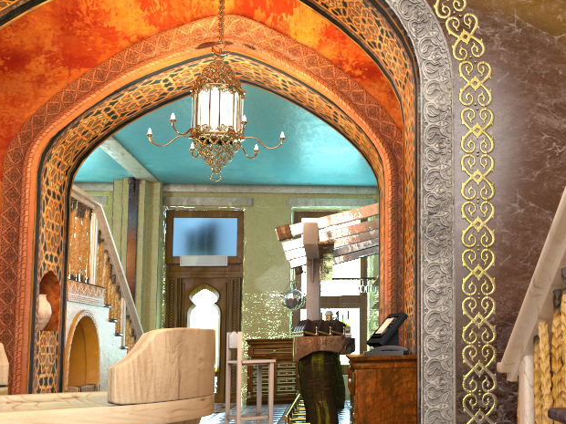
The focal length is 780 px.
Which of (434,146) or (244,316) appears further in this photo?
(244,316)

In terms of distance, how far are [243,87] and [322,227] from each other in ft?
6.97

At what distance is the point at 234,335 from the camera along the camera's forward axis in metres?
10.6

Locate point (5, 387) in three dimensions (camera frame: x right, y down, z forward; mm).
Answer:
(-911, 609, 2944)

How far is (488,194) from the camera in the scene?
544cm

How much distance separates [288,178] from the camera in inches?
629

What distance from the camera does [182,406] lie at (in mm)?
1873

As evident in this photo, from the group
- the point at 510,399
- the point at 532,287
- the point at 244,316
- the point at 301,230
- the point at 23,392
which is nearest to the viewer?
the point at 532,287

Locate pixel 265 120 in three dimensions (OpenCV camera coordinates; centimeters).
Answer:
(-26, -133, 1203)

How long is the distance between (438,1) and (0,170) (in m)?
5.20

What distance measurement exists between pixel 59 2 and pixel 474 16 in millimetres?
4971

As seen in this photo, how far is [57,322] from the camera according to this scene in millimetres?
9571

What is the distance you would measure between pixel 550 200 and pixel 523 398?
1808 millimetres

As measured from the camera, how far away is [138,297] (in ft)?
52.3

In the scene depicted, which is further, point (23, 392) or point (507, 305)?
point (23, 392)

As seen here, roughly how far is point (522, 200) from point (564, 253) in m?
2.07

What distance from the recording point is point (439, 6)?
5689mm

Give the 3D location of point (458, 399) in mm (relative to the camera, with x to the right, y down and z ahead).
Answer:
(1198, 1298, 5209)

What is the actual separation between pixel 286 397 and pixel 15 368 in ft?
25.2

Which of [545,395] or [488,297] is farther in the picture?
[488,297]

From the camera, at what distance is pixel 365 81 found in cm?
895

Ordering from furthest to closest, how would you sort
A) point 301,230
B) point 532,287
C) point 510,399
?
point 301,230
point 510,399
point 532,287

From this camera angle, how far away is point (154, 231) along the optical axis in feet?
53.7
